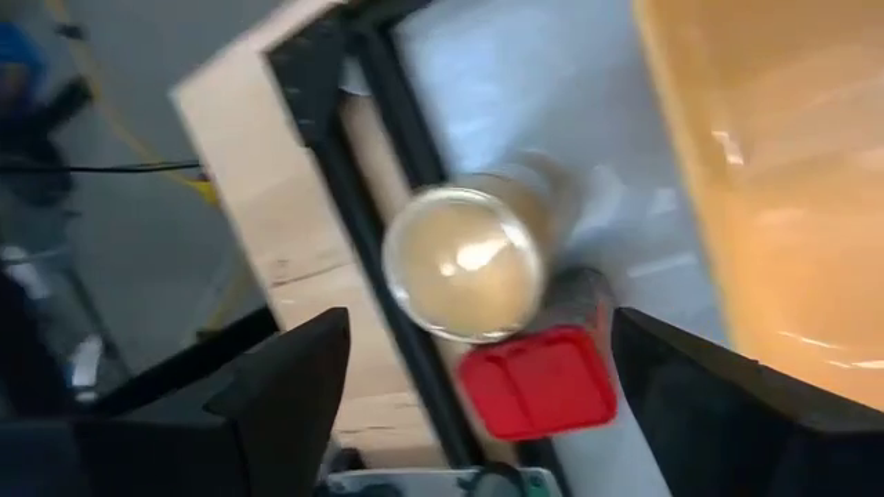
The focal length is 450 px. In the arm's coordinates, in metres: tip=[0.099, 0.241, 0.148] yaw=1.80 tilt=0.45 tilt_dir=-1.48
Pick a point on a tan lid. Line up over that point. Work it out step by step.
Tan lid: at (463, 262)
Spot straight below the gripper: (534, 273)
Error right in the picture ≈ -0.025 m
Error up in the picture ≈ 0.002 m
Picture right, in the arm's axes = (cos(yaw), sin(yaw)) = (cos(1.80), sin(1.80)) = (-0.227, 0.974)
Picture up, in the arm's axes = (-sin(yaw), cos(yaw)) = (-0.974, -0.227)
Move = error right × picture right + error up × picture up = -0.025 × (-0.227, 0.974) + 0.002 × (-0.974, -0.227) = (0.004, -0.025) m
Target = tip + move = (0.099, 0.241) + (0.004, -0.025) = (0.103, 0.216) m
Distance to move = √(0.004² + (-0.025)²) = 0.025 m
Already lined up (within 0.02 m)? 0.025 ≥ 0.02, so no
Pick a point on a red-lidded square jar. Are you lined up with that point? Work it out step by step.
Red-lidded square jar: at (537, 383)
Spot straight below the gripper: (534, 273)
Error right in the picture ≈ -0.001 m
Error up in the picture ≈ -0.053 m
Picture right, in the arm's axes = (cos(yaw), sin(yaw)) = (cos(1.80), sin(1.80)) = (-0.227, 0.974)
Picture up, in the arm's axes = (-sin(yaw), cos(yaw)) = (-0.974, -0.227)
Move = error right × picture right + error up × picture up = -0.001 × (-0.227, 0.974) + (-0.053) × (-0.974, -0.227) = (0.052, 0.011) m
Target = tip + move = (0.099, 0.241) + (0.052, 0.011) = (0.151, 0.252) m
Distance to move = √(0.052² + 0.011²) = 0.053 m
Lined up (within 0.02 m)? 0.053 ≥ 0.02, so no
